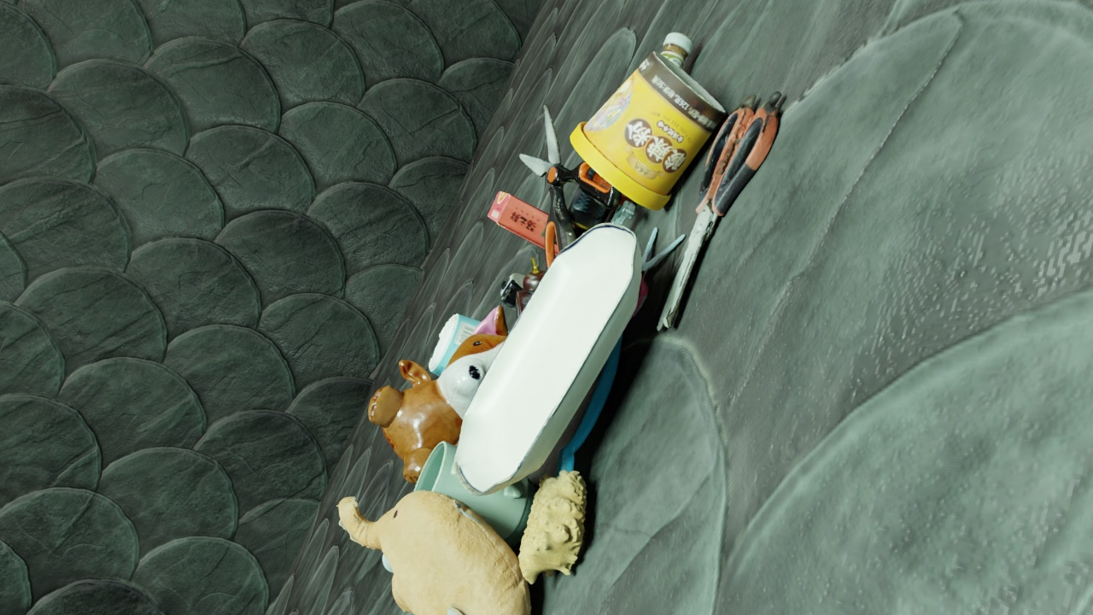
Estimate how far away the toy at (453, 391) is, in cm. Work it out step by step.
Edge pixels: (386, 440), (507, 327)
Real span across the line of sight: about 18.5 cm
Apparent span = sqrt((507 - 386)^2 + (440 - 327)^2) = 166 px
Focal length: about 780 px
Depth = focal length * real span / apparent span = 780 * 18.5 / 166 = 86.9 cm
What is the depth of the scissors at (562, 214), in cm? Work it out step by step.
Edge pixels: (542, 107), (620, 200)
Real span across the line of sight: about 14.1 cm
Apparent span = sqrt((620 - 542)^2 + (200 - 107)^2) = 121 px
Depth = focal length * real span / apparent span = 780 * 14.1 / 121 = 90.9 cm
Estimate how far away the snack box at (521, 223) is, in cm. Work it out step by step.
Edge pixels: (491, 203), (545, 231)
Real span across the line of sight: about 8.4 cm
Apparent span = sqrt((545 - 491)^2 + (231 - 203)^2) = 61 px
Depth = focal length * real span / apparent span = 780 * 8.4 / 61 = 107.4 cm
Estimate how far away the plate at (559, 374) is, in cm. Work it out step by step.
Edge pixels: (626, 227), (475, 491)
Real span across the line of sight: about 26.9 cm
Apparent span = sqrt((626 - 475)^2 + (491 - 227)^2) = 304 px
Depth = focal length * real span / apparent span = 780 * 26.9 / 304 = 69.0 cm
